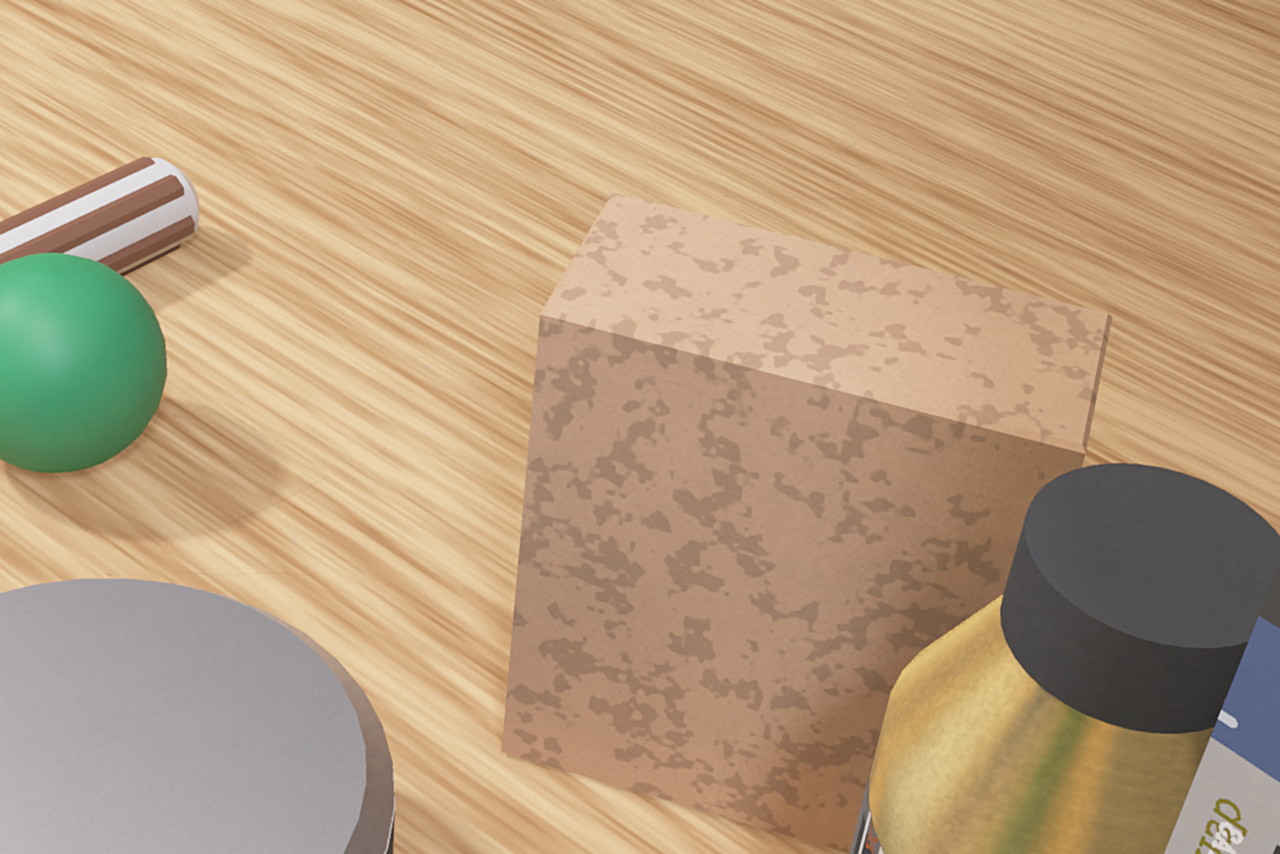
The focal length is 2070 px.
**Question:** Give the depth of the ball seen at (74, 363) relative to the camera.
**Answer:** 357 millimeters, roughly.

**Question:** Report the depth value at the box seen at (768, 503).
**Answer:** Approximately 292 millimeters.

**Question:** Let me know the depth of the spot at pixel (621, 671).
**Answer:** 319 millimeters from the camera.

